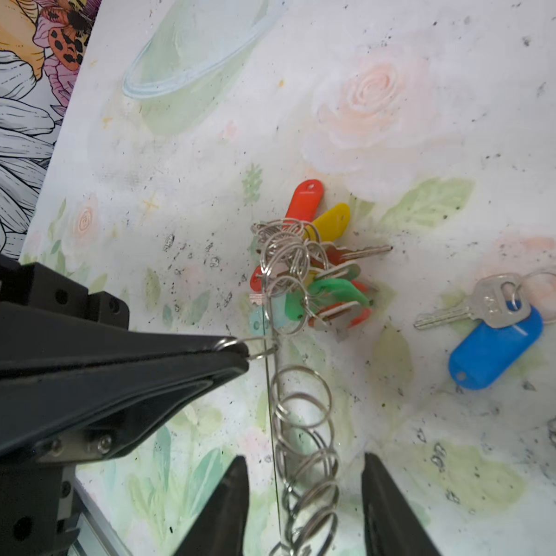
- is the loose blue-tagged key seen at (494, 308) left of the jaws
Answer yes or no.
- no
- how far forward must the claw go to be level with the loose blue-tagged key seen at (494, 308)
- 7.3 cm
